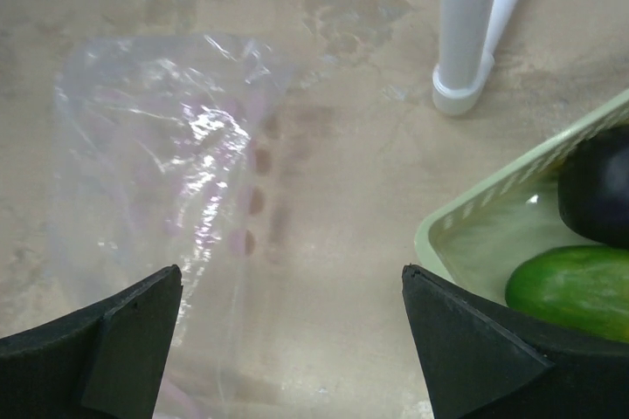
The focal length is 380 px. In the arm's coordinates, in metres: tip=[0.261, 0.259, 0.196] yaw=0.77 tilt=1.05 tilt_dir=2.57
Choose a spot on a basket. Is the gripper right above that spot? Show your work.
Basket: pixel (540, 161)
Going straight down, the gripper lands at: (372, 286)
Offset right in the picture: about 0.115 m
Offset up in the picture: about 0.071 m
Picture right, in the arm's axes = (cos(yaw), sin(yaw)) = (cos(0.77), sin(0.77)) = (0.718, 0.696)
Picture up, in the arm's axes = (-sin(yaw), cos(yaw)) = (-0.696, 0.718)
Move = offset right * picture right + offset up * picture up = 0.115 * (0.718, 0.696) + 0.071 * (-0.696, 0.718) = (0.033, 0.131) m
Target = tip + move = (0.261, 0.259) + (0.033, 0.131) = (0.294, 0.390) m
Distance to move = sqrt(0.033^2 + 0.131^2) = 0.135 m
Lined up (within 0.02 m)? 0.135 >= 0.02, so no
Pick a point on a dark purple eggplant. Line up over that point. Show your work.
Dark purple eggplant: pixel (609, 175)
Going straight down, the gripper lands at: (372, 286)
Offset right in the picture: about 0.150 m
Offset up in the picture: about 0.061 m
Picture right, in the arm's axes = (cos(yaw), sin(yaw)) = (cos(0.77), sin(0.77)) = (0.718, 0.696)
Picture up, in the arm's axes = (-sin(yaw), cos(yaw)) = (-0.696, 0.718)
Move = offset right * picture right + offset up * picture up = 0.150 * (0.718, 0.696) + 0.061 * (-0.696, 0.718) = (0.065, 0.148) m
Target = tip + move = (0.261, 0.259) + (0.065, 0.148) = (0.326, 0.407) m
Distance to move = sqrt(0.065^2 + 0.148^2) = 0.162 m
Lined up to begin with (within 0.02 m)? 0.162 >= 0.02, so no
